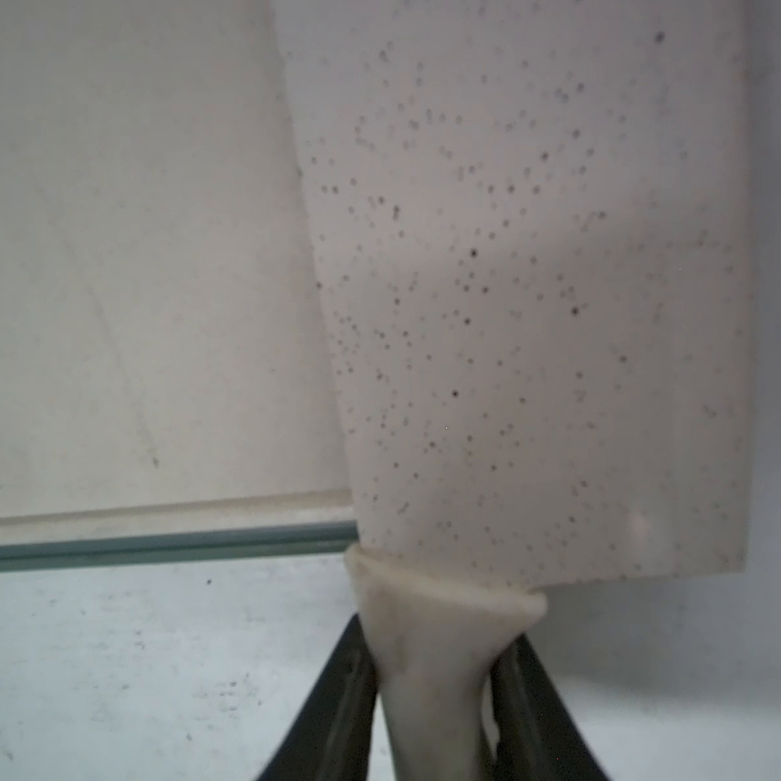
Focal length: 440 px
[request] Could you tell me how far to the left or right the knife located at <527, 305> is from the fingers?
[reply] right 0.6 in
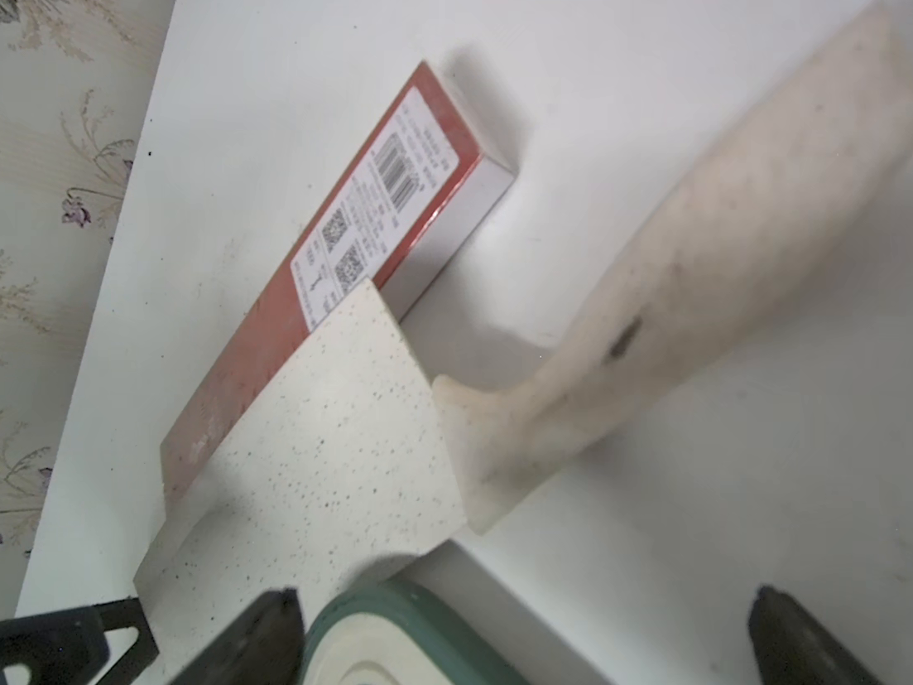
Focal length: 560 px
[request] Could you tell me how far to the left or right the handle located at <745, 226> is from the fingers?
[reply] right 1.7 in
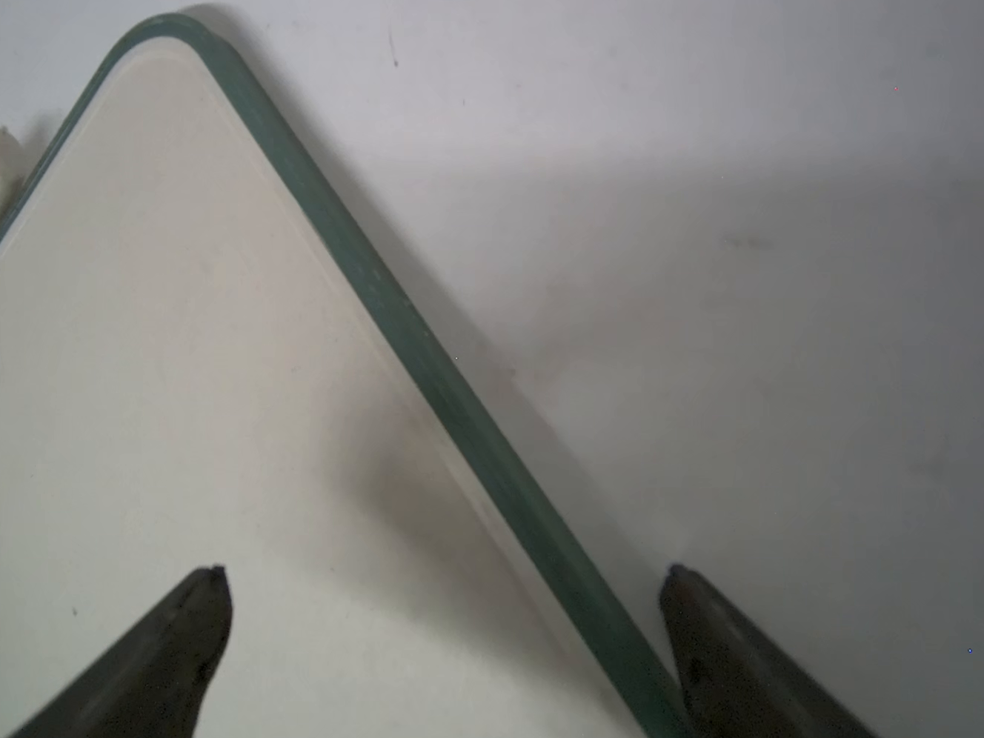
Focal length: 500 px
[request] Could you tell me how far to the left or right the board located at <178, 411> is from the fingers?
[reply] left 3.0 in
